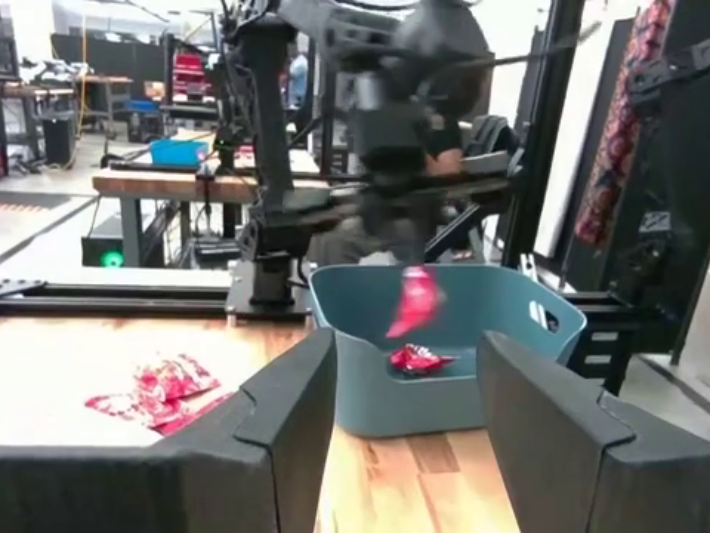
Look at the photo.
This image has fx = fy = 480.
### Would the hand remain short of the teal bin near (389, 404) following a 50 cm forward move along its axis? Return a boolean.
false

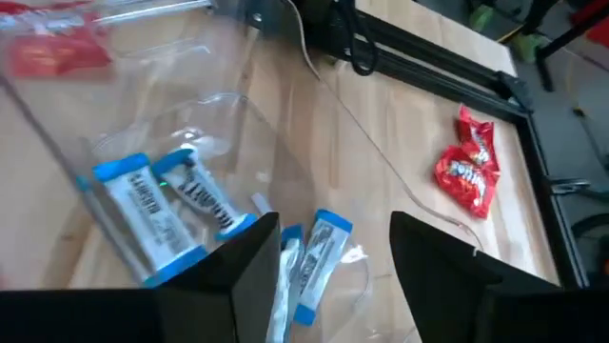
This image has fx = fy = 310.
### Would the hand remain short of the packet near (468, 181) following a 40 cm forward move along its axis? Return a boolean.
false

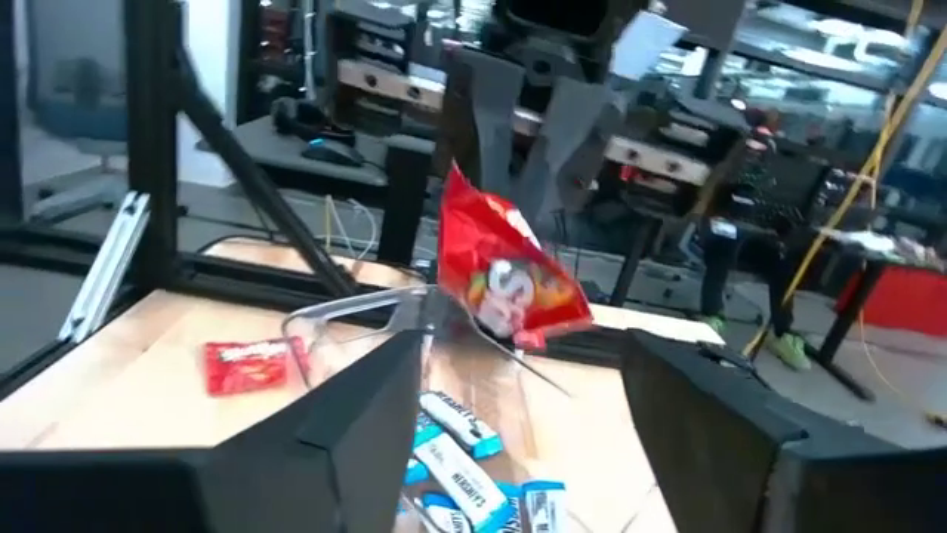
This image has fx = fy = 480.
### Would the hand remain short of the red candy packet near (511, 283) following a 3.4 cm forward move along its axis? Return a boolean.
true

